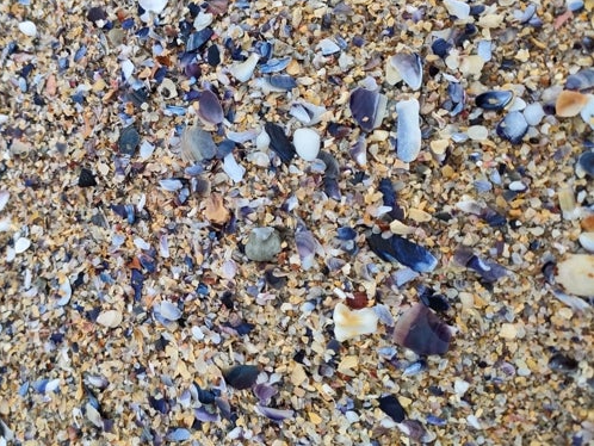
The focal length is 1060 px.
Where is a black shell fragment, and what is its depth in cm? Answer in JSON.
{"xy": [402, 252], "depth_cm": 39.2}
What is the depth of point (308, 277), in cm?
40.5
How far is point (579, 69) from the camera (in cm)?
37.6
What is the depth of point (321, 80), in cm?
40.6
